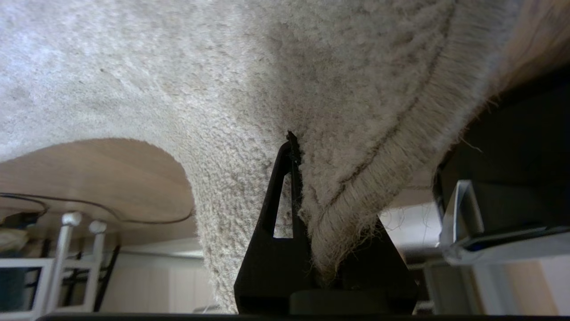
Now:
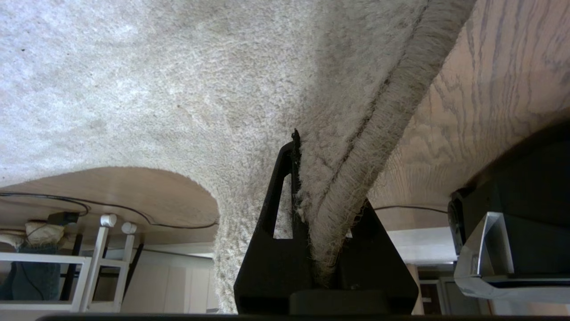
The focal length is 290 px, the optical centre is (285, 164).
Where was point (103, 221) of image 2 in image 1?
[65, 219]
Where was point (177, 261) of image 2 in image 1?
[159, 262]
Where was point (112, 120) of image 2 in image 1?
[35, 88]
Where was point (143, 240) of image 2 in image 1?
[120, 241]
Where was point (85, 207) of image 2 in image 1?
[43, 205]
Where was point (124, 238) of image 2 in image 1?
[93, 238]
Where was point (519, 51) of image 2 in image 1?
out of view
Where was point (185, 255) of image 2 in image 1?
[167, 256]
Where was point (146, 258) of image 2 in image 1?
[124, 261]
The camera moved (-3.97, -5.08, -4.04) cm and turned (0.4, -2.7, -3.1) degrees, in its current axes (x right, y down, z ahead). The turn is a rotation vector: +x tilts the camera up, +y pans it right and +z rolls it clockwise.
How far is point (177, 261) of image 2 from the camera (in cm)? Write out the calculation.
In image 1: (159, 262)
Lens distortion: small
Without the rotation = (159, 262) rotated by (-0.4, 2.7, 3.1) degrees = (170, 256)
Parallax in x = 170 - 177 = -7 px, too small to triangulate
Depth by eye ≈ 225.8 cm
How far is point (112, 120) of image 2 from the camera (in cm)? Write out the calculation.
In image 1: (35, 88)
Lens distortion: small
Without the rotation = (35, 88) rotated by (-0.4, 2.7, 3.1) degrees = (63, 80)
Parallax in x = 63 - 112 = -49 px
Pixels from centre = 63 - 285 = -222 px
Depth = (focal length × move right - pixels from centre × move ahead) / parallax = (290 × (-3.97) - (-222) × (-4.04)) / (-49) = (-1151.3 - 896.88) / (-49) = -2048.18 / (-49) = 41.8 cm
